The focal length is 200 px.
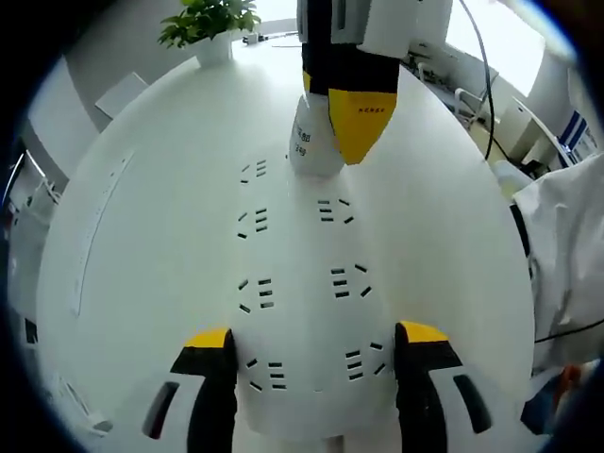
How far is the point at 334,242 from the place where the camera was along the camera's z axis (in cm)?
11.4

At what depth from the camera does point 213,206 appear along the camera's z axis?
6.57 inches

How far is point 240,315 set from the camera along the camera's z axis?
0.328 ft

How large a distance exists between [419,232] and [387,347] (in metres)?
0.102

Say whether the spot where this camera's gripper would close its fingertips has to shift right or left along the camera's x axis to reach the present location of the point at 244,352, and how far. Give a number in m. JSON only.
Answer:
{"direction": "left", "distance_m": 0.033}

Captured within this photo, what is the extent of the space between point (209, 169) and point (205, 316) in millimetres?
150

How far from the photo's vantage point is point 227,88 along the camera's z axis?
0.979 ft

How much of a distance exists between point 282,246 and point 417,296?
0.342ft

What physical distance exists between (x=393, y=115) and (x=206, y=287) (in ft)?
0.994

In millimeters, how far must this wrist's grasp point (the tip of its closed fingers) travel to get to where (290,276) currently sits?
35

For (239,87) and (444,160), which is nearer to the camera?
(444,160)

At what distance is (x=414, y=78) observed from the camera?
327 mm

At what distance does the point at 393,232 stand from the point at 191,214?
0.181 meters

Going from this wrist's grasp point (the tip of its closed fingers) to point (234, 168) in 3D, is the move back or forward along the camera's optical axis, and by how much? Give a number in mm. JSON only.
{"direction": "forward", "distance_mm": 62}

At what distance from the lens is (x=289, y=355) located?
0.086 meters

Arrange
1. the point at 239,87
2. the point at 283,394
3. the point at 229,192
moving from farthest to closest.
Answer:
the point at 239,87 > the point at 229,192 > the point at 283,394

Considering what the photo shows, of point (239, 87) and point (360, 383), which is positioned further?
point (239, 87)

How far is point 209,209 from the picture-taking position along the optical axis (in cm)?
16.6

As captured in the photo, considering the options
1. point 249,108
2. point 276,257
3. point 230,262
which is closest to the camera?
point 276,257

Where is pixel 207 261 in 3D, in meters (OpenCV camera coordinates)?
(-0.083, 0.022, 0.144)

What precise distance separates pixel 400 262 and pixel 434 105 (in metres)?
0.335

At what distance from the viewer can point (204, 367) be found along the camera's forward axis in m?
0.062

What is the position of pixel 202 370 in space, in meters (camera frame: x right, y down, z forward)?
(-0.045, 0.057, 0.060)

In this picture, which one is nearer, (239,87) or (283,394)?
(283,394)

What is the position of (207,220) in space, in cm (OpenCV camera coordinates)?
(-9.2, -1.3, 16.1)

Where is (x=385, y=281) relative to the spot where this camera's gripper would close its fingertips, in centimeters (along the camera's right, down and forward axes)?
(5.7, -1.7, 1.0)

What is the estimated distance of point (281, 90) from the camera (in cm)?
26.9
